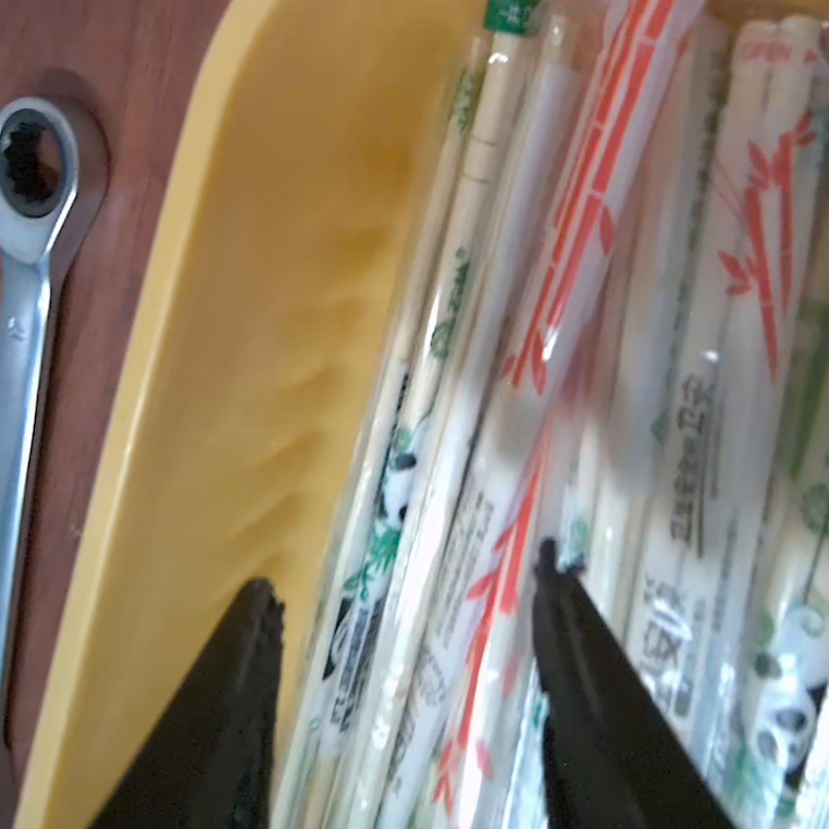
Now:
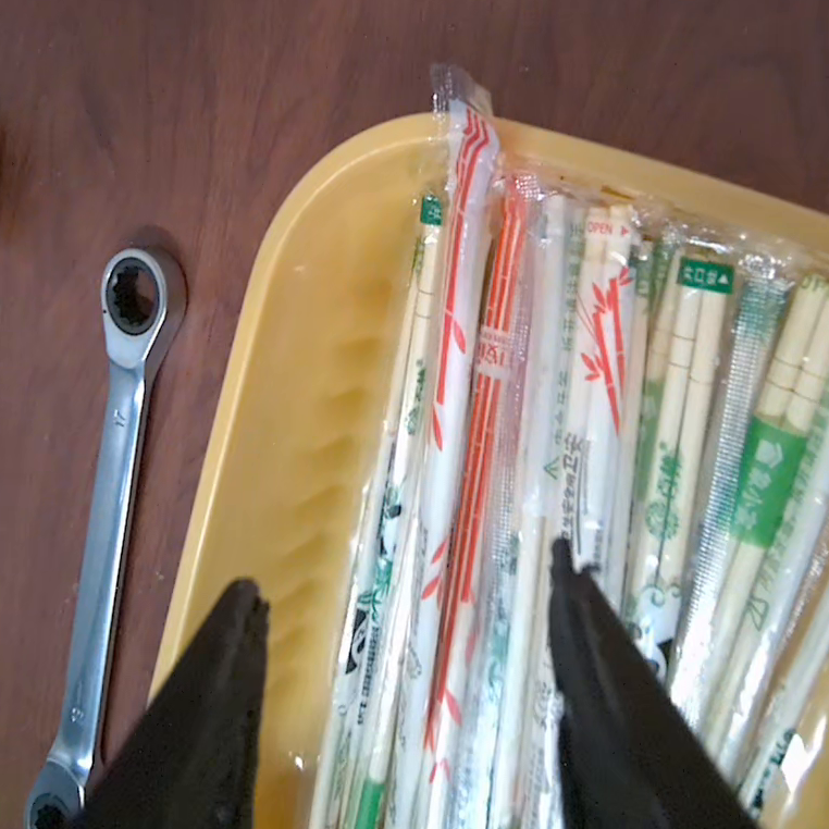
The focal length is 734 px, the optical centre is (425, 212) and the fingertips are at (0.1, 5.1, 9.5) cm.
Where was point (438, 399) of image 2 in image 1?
[483, 311]
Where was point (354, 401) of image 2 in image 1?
[350, 311]
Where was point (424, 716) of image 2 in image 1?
[440, 761]
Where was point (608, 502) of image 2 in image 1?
[746, 479]
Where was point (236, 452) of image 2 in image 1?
[170, 370]
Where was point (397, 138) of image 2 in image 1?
out of view
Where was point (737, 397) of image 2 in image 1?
out of view
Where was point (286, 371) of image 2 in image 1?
[248, 258]
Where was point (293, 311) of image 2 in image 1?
[259, 166]
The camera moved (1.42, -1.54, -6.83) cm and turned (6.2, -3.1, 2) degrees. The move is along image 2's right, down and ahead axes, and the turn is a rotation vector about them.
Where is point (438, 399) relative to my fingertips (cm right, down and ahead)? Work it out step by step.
Same point in image 1: (483, 311)
Lens distortion: small
With the camera's turn undone = (483, 311) rotated by (-6.2, 3.1, -2) degrees = (530, 391)
Disparity in x = 530 - 438 = 92 px
Pixels from centre = 530 - 425 = 105 px
Depth = (focal length * move right - pixels from centre * move ahead) / disparity = (734 * 1.42 - 105 * (-6.83)) / 92 = (1042.28 - (-717.15)) / 92 = 1759.43 / 92 = 19.1 cm
Right of the camera ~ 0.3 cm
Down from the camera ~ 4.6 cm
From the fingertips = (right, down, depth) - fingertips = (0.3, 4.6, 19.1) - (0.1, 5.1, 9.5) = (0.2, -0.5, 9.6) cm
Between the fingers? no
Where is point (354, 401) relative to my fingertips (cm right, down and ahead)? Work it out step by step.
Same point in image 1: (350, 311)
Lens distortion: small
With the camera's turn undone = (350, 311) rotated by (-6.2, 3.1, -2) degrees = (394, 395)
Disparity in x = 394 - 354 = 40 px
Pixels from centre = 394 - 425 = -31 px
Depth = (focal length * move right - pixels from centre * move ahead) / disparity = (734 * 1.42 - (-31) * (-6.83)) / 40 = (1042.28 - 211.73) / 40 = 830.55 / 40 = 20.8 cm
Right of the camera ~ -2.0 cm
Down from the camera ~ 5.0 cm
From the fingertips = (right, down, depth) - fingertips = (-2.0, 5.0, 20.8) - (0.1, 5.1, 9.5) = (-2.1, -0.1, 11.3) cm
Between the fingers? no
